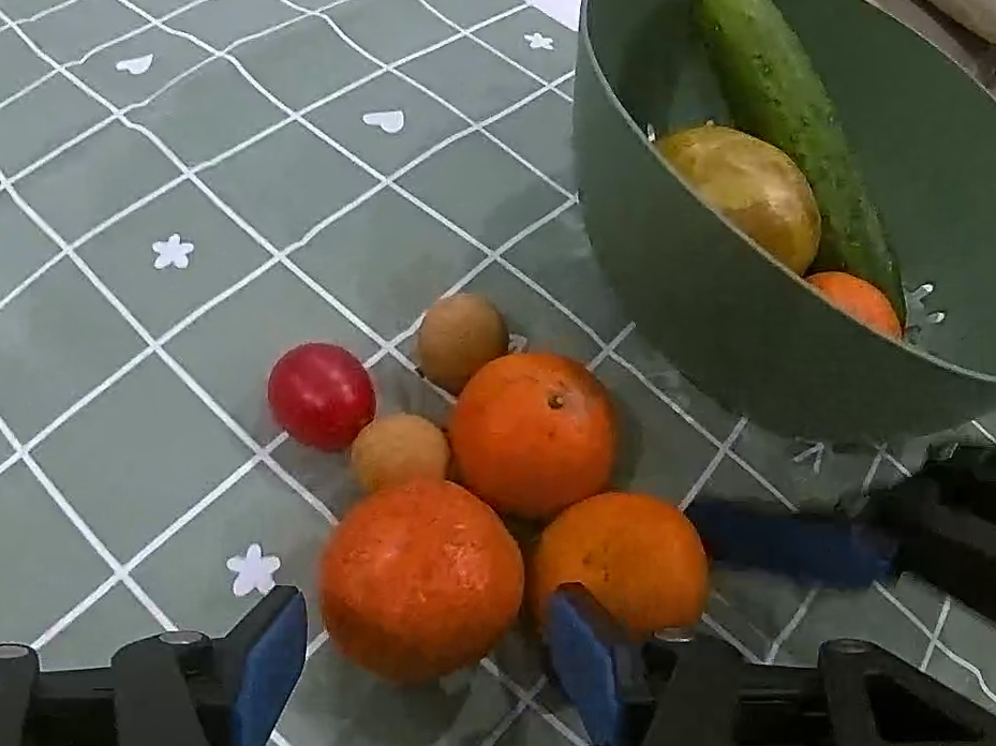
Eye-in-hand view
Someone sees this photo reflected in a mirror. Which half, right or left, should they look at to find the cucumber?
left
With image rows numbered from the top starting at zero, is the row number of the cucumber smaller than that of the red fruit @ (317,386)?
yes
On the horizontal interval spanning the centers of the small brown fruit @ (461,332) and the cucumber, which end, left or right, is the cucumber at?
right
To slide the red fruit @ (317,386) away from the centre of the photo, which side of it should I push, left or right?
right
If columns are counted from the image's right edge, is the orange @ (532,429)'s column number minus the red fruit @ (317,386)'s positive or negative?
negative
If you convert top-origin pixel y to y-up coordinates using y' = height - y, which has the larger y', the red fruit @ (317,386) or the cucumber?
the cucumber
